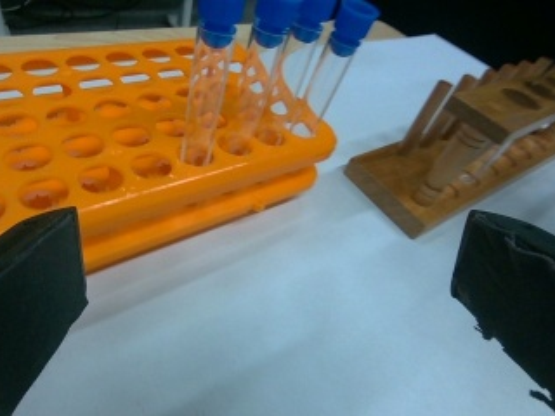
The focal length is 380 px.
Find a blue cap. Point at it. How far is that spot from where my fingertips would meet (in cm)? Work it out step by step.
Where the fingertips would meet: at (264, 233), depth ≈ 11.4 cm
Blue cap: at (347, 21), depth ≈ 15.8 cm
Ahead = object depth - fingertip depth = 15.8 - 11.4 = 4.4 cm
Right of the fingertips ≈ 3.9 cm
Down from the fingertips ≈ -8.6 cm
Straight-line distance = √(ahead² + right² + down²) = √(4.4² + 3.9² + (-8.6)²) = 10.4 cm
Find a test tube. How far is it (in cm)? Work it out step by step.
Position in the image: (208, 73)
Edge pixels: (189, 79), (225, 83)
Apparent size = √((225 - 189)² + (83 - 79)²) = 36 px
Actual size ≈ 1.5 cm
Depth = focal length · actual size / apparent size = 380 · 1.5 / 36 = 15.8 cm
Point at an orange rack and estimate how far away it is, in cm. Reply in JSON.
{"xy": [11, 136], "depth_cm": 16.3}
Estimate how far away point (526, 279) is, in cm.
6.8
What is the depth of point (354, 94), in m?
0.357
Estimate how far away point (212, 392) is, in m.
0.155
